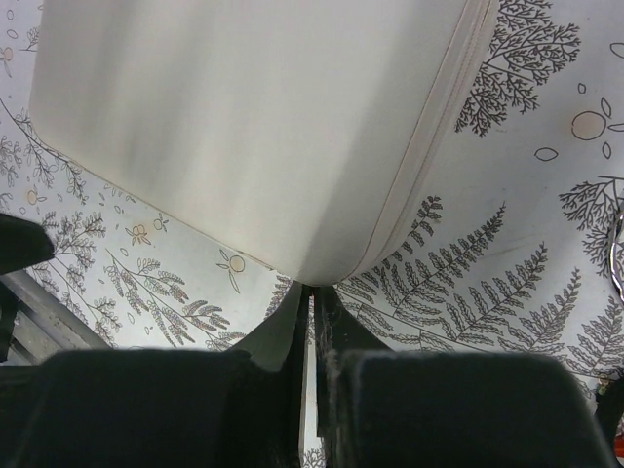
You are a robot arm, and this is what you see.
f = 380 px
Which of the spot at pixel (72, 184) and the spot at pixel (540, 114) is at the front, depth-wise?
spot at pixel (540, 114)

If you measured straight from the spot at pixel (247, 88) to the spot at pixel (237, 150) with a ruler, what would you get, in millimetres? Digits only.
18

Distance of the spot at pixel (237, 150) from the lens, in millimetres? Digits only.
114

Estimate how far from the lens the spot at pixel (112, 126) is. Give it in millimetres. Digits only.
134

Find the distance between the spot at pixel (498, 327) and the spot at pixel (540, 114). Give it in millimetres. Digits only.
73

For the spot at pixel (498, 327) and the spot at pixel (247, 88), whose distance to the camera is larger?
spot at pixel (498, 327)

